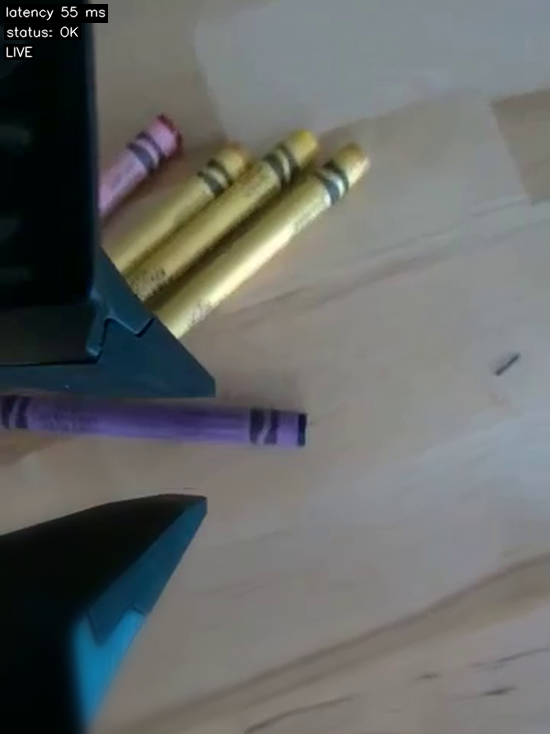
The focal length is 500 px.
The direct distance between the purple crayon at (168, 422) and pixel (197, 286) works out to 3 cm.
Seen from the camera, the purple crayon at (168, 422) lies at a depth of 12 cm.
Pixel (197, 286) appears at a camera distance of 13 cm.
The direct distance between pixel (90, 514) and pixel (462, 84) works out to 14 cm.
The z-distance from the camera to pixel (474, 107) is 14 cm.
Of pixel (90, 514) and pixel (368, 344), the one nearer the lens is pixel (90, 514).
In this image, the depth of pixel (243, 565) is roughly 12 cm.
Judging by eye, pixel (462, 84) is 14 cm from the camera.
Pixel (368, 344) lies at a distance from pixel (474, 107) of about 7 cm.
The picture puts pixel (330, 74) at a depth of 14 cm.
